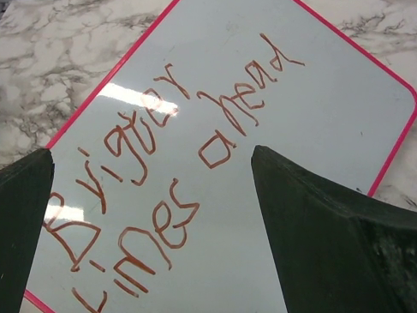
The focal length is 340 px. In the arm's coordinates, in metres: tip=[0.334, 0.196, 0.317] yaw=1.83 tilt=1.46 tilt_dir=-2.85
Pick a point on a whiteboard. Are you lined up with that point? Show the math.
Whiteboard: at (302, 135)
Going straight down, the gripper lands at: (232, 250)
Error right in the picture: about 0.088 m
Error up in the picture: about 0.109 m
Picture right, in the arm's axes = (cos(yaw), sin(yaw)) = (cos(1.83), sin(1.83)) = (-0.256, 0.967)
Picture up, in the arm's axes = (-sin(yaw), cos(yaw)) = (-0.967, -0.256)
Move = error right * picture right + error up * picture up = 0.088 * (-0.256, 0.967) + 0.109 * (-0.967, -0.256) = (-0.128, 0.057) m
Goal = tip + move = (0.334, 0.196) + (-0.128, 0.057) = (0.206, 0.253) m
Length of the move = sqrt((-0.128)^2 + 0.057^2) = 0.140 m
Lined up (within 0.02 m)? 0.140 >= 0.02, so no
